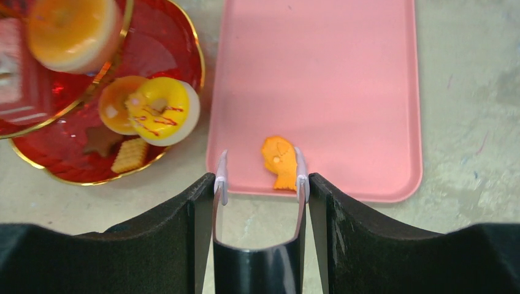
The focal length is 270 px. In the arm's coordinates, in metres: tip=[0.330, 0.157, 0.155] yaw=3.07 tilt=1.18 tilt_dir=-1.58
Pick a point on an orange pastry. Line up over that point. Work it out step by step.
Orange pastry: at (278, 152)
Going straight down, the gripper lands at: (282, 201)
Offset right in the image ~ -0.001 m
Offset up in the image ~ 0.047 m
Image right, in the arm's axes = (cos(yaw), sin(yaw)) = (cos(3.07), sin(3.07)) = (-0.997, 0.072)
Image up, in the arm's axes = (-sin(yaw), cos(yaw)) = (-0.072, -0.997)
Move = offset right * image right + offset up * image up = -0.001 * (-0.997, 0.072) + 0.047 * (-0.072, -0.997) = (-0.002, -0.047) m
New position = tip + move = (0.330, 0.157) + (-0.002, -0.047) = (0.328, 0.110) m
Distance to move = sqrt((-0.002)**2 + (-0.047)**2) = 0.047 m
Lined up already (within 0.02 m)? 0.047 >= 0.02, so no
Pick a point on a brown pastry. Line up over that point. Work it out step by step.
Brown pastry: at (103, 138)
Going straight down, the gripper lands at: (282, 201)
Offset right in the image ~ -0.201 m
Offset up in the image ~ 0.070 m
Image right, in the arm's axes = (cos(yaw), sin(yaw)) = (cos(3.07), sin(3.07)) = (-0.997, 0.072)
Image up, in the arm's axes = (-sin(yaw), cos(yaw)) = (-0.072, -0.997)
Move = offset right * image right + offset up * image up = -0.201 * (-0.997, 0.072) + 0.070 * (-0.072, -0.997) = (0.195, -0.084) m
New position = tip + move = (0.330, 0.157) + (0.195, -0.084) = (0.525, 0.073) m
Distance to move = sqrt(0.195**2 + (-0.084)**2) = 0.212 m
Lined up already (within 0.02 m)? 0.212 >= 0.02, so no
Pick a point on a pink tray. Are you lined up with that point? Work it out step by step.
Pink tray: at (316, 85)
Going straight down, the gripper lands at: (282, 201)
Offset right in the image ~ 0.041 m
Offset up in the image ~ 0.127 m
Image right, in the arm's axes = (cos(yaw), sin(yaw)) = (cos(3.07), sin(3.07)) = (-0.997, 0.072)
Image up, in the arm's axes = (-sin(yaw), cos(yaw)) = (-0.072, -0.997)
Move = offset right * image right + offset up * image up = 0.041 * (-0.997, 0.072) + 0.127 * (-0.072, -0.997) = (-0.050, -0.124) m
New position = tip + move = (0.330, 0.157) + (-0.050, -0.124) = (0.280, 0.033) m
Distance to move = sqrt((-0.050)**2 + (-0.124)**2) = 0.134 m
Lined up (within 0.02 m)? 0.134 >= 0.02, so no
